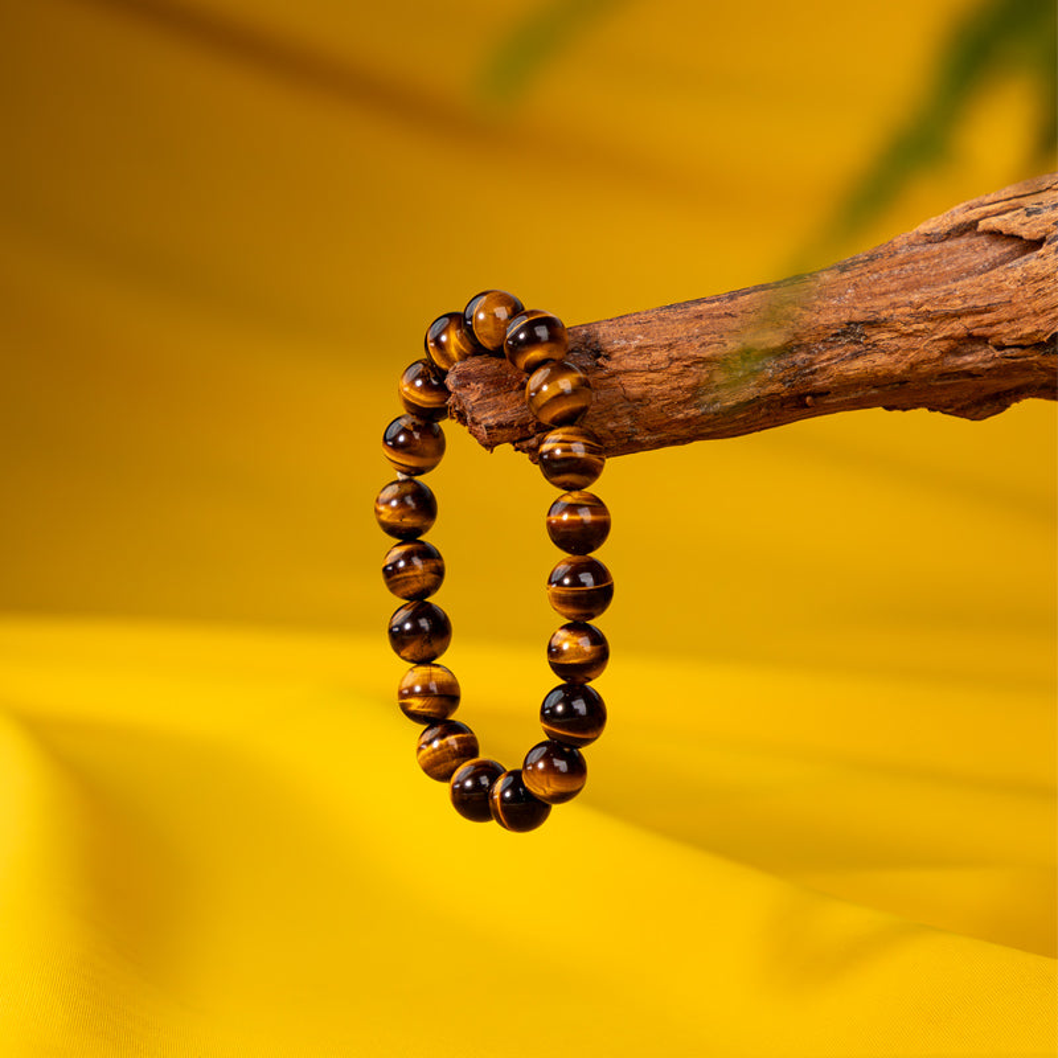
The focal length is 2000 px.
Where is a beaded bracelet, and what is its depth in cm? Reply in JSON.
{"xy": [565, 579], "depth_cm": 30.5}
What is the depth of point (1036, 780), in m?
0.417
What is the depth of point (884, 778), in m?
0.414
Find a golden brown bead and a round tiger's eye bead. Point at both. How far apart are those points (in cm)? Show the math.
Golden brown bead: at (573, 714), depth ≈ 30.8 cm
Round tiger's eye bead: at (516, 803), depth ≈ 31.2 cm
Difference in the image plane ≈ 1.7 cm
Depth difference = 31.2 − 30.8 = 0.4 cm
Distance = √(difference in the image plane² + depth difference²) = √(1.7² + 0.4²) = 1.7 cm
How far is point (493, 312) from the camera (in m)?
0.307
